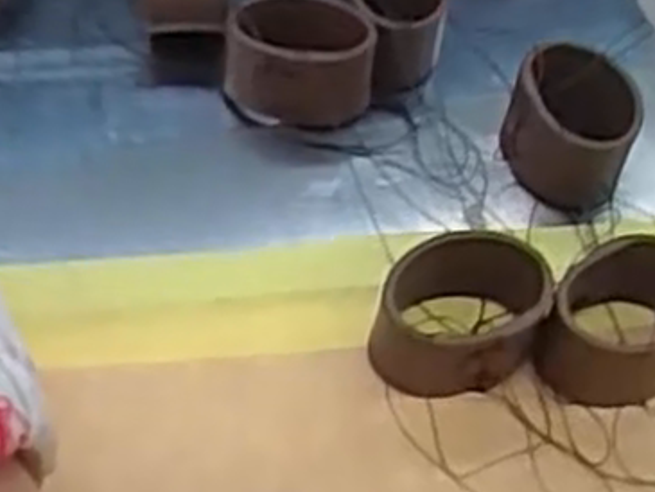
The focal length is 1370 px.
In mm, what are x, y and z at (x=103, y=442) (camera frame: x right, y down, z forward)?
(-38, 33, 231)

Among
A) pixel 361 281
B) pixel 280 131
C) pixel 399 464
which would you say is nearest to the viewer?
pixel 399 464

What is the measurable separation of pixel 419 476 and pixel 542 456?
0.89 inches

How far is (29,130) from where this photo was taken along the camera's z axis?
0.299 meters

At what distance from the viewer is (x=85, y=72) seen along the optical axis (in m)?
0.296

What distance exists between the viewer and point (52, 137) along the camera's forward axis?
0.299m

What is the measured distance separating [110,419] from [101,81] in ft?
0.295

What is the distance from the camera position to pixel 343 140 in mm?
289

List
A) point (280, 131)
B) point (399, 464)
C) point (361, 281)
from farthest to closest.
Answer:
point (280, 131), point (361, 281), point (399, 464)

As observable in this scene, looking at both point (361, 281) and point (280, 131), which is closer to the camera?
point (361, 281)

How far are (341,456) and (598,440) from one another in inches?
1.84

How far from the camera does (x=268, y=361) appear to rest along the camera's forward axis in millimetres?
249

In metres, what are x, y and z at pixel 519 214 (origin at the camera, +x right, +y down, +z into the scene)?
(0.039, -0.006, 0.280)

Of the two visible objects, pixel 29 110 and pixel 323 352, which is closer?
pixel 323 352

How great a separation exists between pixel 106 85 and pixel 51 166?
0.023 meters

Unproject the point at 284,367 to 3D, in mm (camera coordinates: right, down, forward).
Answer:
(-8, 22, 248)

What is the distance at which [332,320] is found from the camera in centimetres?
25.7

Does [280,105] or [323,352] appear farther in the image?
[280,105]

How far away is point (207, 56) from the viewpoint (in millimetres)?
298

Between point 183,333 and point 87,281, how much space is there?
0.021 meters

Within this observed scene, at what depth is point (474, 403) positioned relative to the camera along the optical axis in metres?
0.251

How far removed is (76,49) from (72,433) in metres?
0.101

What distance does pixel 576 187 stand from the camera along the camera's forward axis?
0.921 ft
